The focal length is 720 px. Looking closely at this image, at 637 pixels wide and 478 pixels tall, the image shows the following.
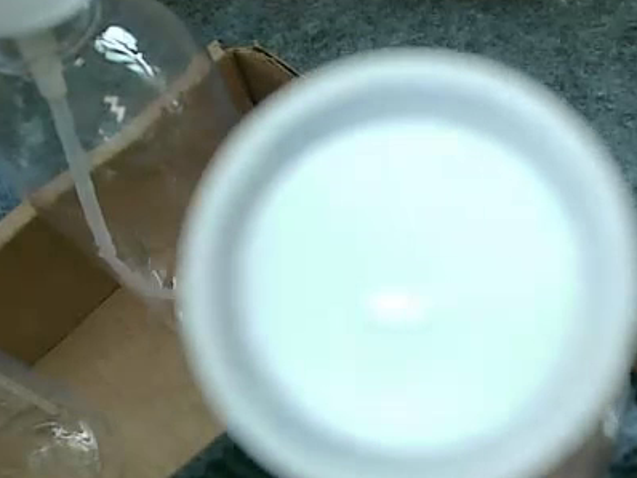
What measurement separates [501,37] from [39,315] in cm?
15.5

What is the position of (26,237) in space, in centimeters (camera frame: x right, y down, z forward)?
(-6.7, 0.0, 17.5)

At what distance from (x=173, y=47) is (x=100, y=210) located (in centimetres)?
3.2

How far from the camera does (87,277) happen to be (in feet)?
0.640

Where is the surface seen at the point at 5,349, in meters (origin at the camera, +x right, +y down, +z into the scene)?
(-0.079, 0.028, 0.189)

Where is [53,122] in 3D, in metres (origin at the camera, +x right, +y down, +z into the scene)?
(-0.041, -0.018, 0.119)

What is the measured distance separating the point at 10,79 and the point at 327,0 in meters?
0.151

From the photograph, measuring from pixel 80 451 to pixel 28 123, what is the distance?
98mm

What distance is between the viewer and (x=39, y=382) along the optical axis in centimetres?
18.8

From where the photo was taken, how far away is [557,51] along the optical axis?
0.709 feet

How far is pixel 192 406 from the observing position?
186 millimetres

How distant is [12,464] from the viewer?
0.183 metres

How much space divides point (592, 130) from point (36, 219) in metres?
0.148

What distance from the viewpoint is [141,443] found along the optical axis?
0.184 m

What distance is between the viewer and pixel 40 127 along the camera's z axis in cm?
11.9

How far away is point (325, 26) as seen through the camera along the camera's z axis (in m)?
0.240

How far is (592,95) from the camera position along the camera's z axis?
207 millimetres

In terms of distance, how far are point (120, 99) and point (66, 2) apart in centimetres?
2.2
